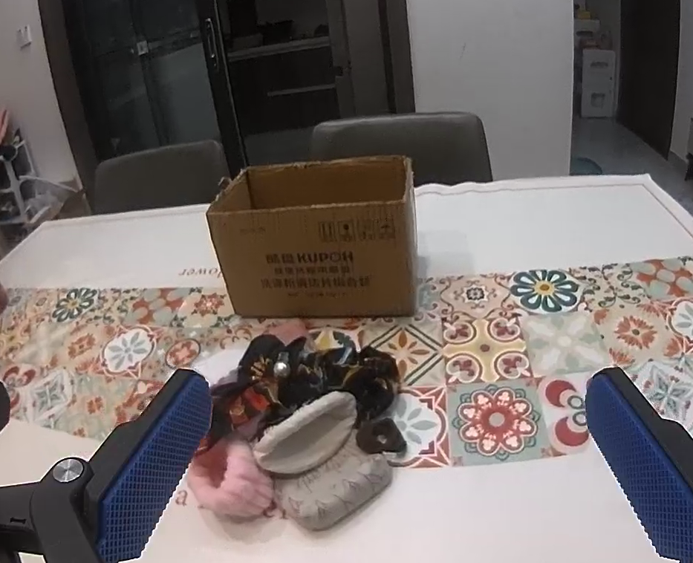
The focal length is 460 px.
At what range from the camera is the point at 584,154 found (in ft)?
8.696

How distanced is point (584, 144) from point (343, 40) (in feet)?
6.730

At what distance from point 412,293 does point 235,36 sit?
12.361 feet

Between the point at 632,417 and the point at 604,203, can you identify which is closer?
the point at 632,417

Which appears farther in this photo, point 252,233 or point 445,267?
point 445,267

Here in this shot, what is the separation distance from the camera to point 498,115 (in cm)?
151.2

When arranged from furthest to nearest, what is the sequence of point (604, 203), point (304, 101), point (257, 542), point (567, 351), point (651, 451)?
point (304, 101)
point (604, 203)
point (567, 351)
point (257, 542)
point (651, 451)

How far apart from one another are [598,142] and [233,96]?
2.512 metres

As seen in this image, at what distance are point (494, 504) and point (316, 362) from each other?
0.202 meters

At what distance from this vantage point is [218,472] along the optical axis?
360 mm

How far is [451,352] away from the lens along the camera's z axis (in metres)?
0.488

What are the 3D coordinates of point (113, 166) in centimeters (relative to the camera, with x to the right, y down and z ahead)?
(-56.4, -25.7, 96.9)

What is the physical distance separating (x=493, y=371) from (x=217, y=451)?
28.3cm

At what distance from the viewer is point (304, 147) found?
3305 mm

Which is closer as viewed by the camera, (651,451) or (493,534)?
(651,451)

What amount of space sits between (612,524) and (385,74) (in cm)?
165.9

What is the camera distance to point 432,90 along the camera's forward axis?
1496mm

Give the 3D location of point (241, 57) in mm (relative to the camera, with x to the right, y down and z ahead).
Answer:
(-878, -1756, 3284)

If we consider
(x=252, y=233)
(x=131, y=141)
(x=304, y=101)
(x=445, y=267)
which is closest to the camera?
(x=252, y=233)

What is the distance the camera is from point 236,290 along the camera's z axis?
0.561 metres

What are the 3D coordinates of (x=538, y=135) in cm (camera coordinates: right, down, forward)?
(70.9, -53.6, 152.9)

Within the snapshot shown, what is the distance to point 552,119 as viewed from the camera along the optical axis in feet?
4.872

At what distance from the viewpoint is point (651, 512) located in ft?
0.224
